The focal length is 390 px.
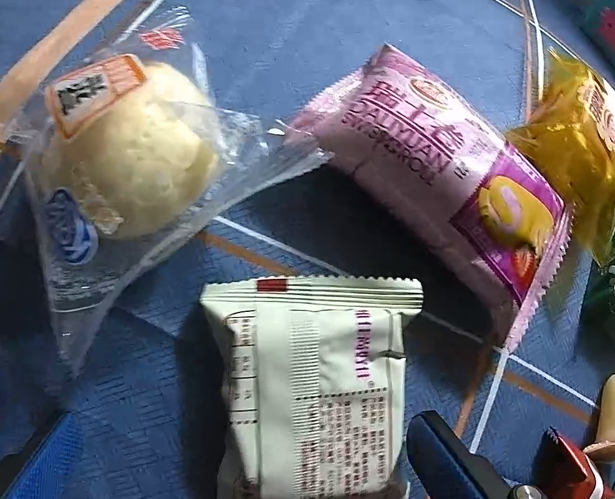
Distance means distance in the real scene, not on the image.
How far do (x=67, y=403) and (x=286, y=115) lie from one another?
0.426ft

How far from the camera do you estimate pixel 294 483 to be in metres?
0.094

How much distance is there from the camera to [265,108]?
14.1 centimetres

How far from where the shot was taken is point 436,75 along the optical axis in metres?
0.162

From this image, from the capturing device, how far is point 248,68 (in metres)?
0.146

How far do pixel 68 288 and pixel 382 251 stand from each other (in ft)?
0.323

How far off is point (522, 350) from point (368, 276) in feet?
0.238

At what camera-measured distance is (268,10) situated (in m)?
0.159

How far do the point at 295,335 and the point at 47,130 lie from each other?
86 millimetres

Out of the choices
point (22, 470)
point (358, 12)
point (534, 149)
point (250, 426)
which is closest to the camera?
point (22, 470)

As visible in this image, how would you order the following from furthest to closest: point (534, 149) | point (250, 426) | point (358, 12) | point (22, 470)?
point (358, 12)
point (534, 149)
point (250, 426)
point (22, 470)

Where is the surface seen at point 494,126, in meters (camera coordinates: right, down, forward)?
(0.090, -0.060, 0.160)

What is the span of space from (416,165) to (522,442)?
11.4cm

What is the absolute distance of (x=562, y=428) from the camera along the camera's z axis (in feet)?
0.420

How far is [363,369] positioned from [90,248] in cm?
7.8

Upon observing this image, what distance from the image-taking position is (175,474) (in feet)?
0.327

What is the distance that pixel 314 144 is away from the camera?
11.7 centimetres

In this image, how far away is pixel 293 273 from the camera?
0.408 ft

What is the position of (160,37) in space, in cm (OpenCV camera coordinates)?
(-4.2, -6.9, 10.1)

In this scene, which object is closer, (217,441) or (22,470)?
(22,470)

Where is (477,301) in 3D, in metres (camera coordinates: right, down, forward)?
(0.065, 0.017, 0.134)

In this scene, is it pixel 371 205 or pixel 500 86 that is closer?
pixel 371 205

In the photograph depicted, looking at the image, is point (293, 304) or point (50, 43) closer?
point (293, 304)
